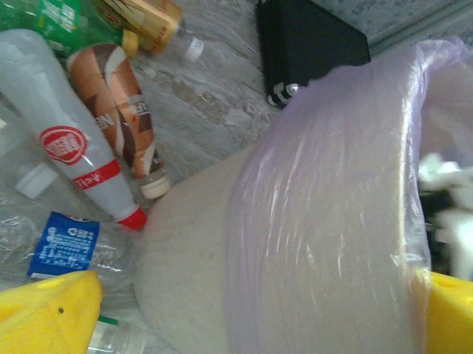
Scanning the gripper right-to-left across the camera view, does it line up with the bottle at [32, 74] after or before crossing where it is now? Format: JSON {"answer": "after"}
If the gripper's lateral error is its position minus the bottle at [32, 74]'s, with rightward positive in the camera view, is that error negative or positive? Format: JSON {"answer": "positive"}
